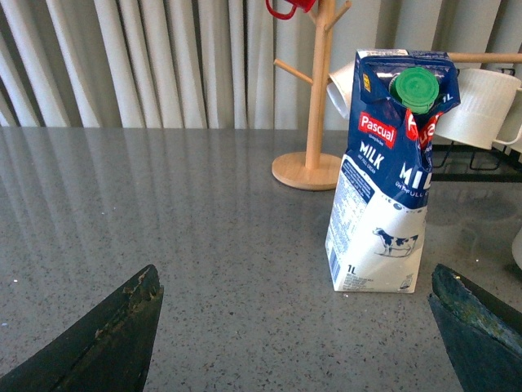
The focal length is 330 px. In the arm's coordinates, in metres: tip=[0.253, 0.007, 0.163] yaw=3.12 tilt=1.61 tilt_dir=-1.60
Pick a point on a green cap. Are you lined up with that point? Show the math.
Green cap: pixel (416, 87)
Spot straight below the gripper: below the image
Error right in the image ≈ 0.098 m
Error up in the image ≈ 0.153 m
Image right, in the arm's axes = (cos(yaw), sin(yaw)) = (cos(3.12), sin(3.12)) = (-1.000, 0.022)
Image up, in the arm's axes = (-sin(yaw), cos(yaw)) = (-0.022, -1.000)
Move = error right × image right + error up × image up = 0.098 × (-1.000, 0.022) + 0.153 × (-0.022, -1.000) = (-0.101, -0.151) m
New position = tip + move = (0.253, 0.007) + (-0.101, -0.151) = (0.152, -0.144) m
Distance to move = √((-0.101)² + (-0.151)²) = 0.182 m
Lined up (within 0.02 m)? 0.182 ≥ 0.02, so no
